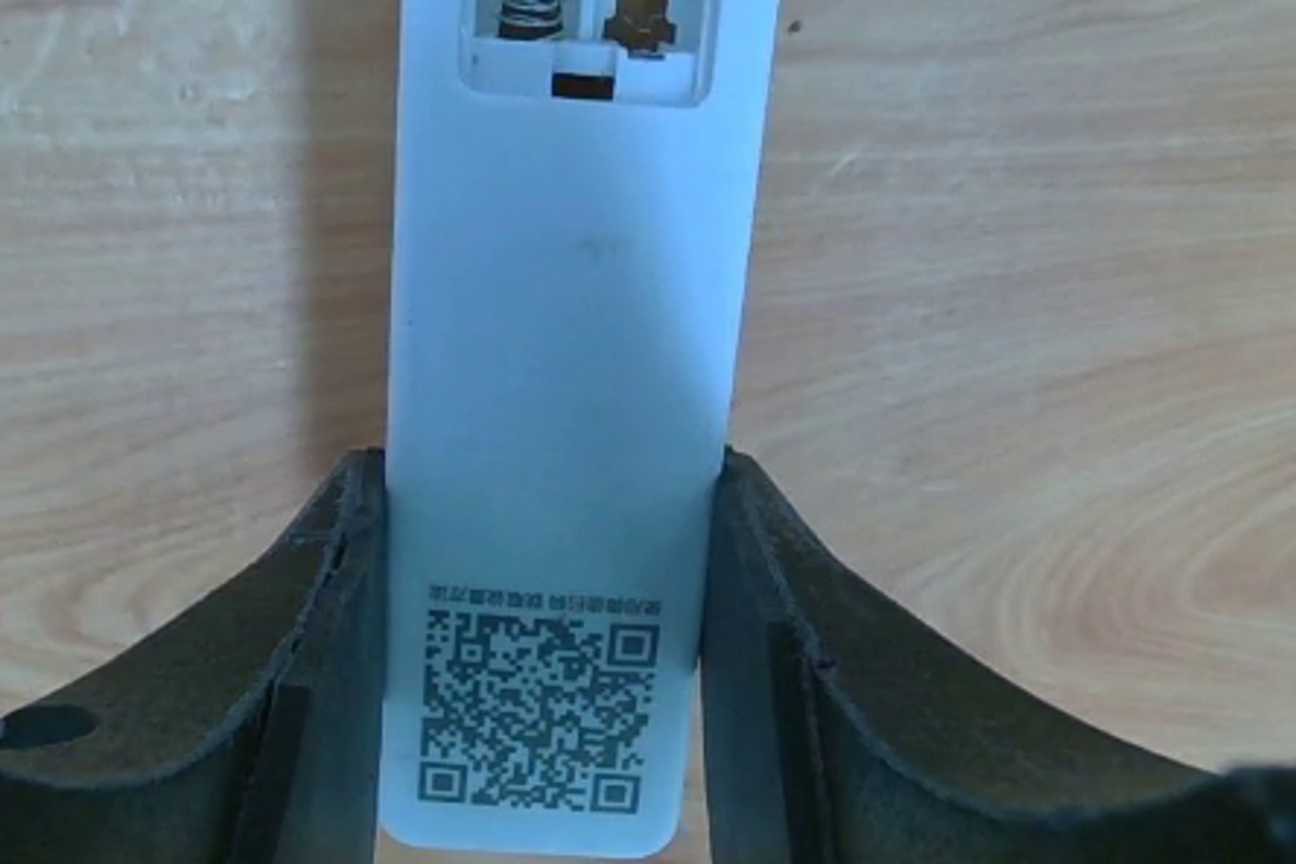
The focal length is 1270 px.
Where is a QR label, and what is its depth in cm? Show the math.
Position in the image: (538, 678)
Opposite edges: (423, 705), (645, 717)
Apparent size = sqrt((645 - 423)^2 + (717 - 705)^2) = 222 px
Actual size: about 2.4 cm
Depth = focal length * actual size / apparent size = 1270 * 2.4 / 222 = 13.7 cm
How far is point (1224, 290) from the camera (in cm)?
16.1
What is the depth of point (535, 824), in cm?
14.1
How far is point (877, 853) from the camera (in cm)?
6.2
